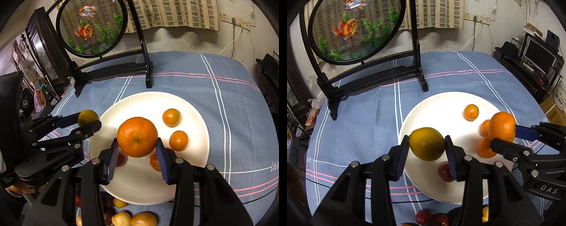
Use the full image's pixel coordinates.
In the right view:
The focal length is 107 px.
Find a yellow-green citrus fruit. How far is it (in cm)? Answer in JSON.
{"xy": [427, 144], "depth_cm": 10.2}
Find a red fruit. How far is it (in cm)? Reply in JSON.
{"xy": [445, 171], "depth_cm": 15.0}
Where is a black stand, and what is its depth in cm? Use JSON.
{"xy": [370, 76], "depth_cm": 30.5}
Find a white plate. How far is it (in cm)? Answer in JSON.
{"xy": [444, 102], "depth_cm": 26.5}
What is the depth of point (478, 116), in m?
0.248
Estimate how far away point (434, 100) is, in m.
0.260
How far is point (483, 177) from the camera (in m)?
0.062
